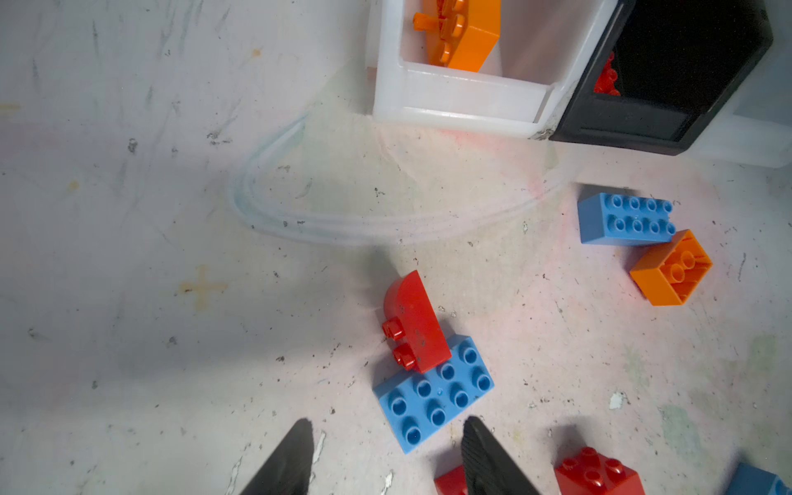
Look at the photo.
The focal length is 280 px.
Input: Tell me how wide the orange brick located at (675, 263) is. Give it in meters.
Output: 0.055
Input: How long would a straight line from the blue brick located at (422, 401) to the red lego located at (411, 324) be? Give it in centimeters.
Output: 4.3
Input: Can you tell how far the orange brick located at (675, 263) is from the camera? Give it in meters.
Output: 0.210
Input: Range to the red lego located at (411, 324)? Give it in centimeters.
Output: 14.6
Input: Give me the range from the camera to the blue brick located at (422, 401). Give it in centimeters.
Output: 15.4
